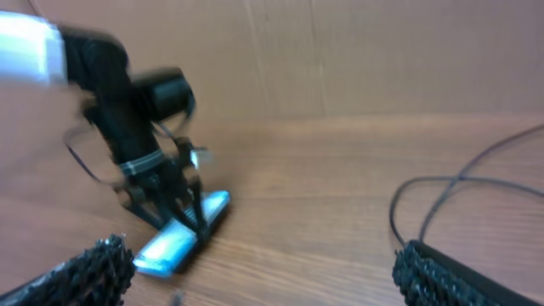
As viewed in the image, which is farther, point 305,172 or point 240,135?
point 240,135

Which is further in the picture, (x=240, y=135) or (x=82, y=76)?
(x=240, y=135)

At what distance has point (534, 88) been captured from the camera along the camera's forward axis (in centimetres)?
47.6

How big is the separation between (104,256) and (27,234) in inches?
25.04

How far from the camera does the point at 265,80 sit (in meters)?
0.655

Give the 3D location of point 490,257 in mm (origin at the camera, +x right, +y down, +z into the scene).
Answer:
(242, 116, 299)

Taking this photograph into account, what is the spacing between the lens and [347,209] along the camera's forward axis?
402mm

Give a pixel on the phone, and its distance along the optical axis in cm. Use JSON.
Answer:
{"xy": [178, 234], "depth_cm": 38.0}

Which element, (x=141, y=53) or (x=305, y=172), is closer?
(x=305, y=172)

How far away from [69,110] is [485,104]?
1.159 m

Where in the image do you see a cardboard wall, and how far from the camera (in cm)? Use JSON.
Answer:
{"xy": [341, 59], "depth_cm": 56.7}

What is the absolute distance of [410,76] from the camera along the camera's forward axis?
21.17 inches

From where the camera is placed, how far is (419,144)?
0.488 m

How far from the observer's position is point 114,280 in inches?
3.30

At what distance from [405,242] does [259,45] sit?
0.483 metres

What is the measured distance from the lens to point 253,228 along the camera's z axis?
413 mm

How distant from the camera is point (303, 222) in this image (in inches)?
15.77

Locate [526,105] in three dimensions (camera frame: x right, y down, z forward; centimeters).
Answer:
(46.4, -8.3, 49.4)
